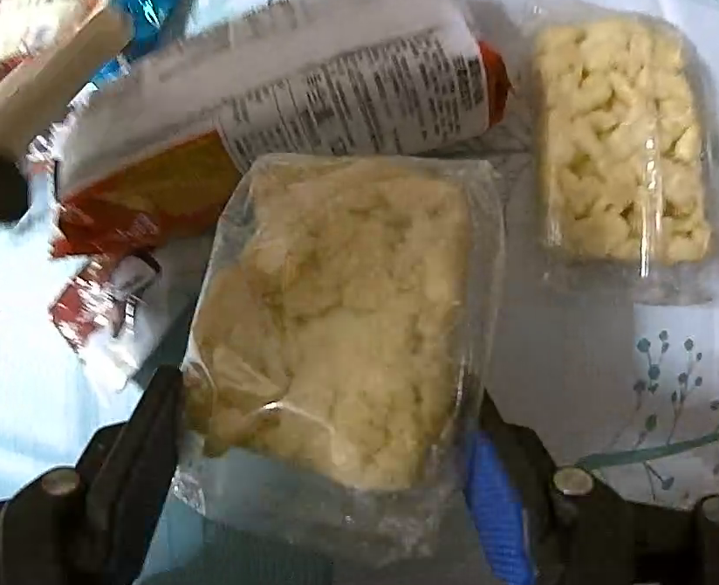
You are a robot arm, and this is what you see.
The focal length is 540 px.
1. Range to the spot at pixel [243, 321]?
114 millimeters
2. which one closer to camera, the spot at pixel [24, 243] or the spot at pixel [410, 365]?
the spot at pixel [410, 365]
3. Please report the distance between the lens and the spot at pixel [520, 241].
198 millimeters
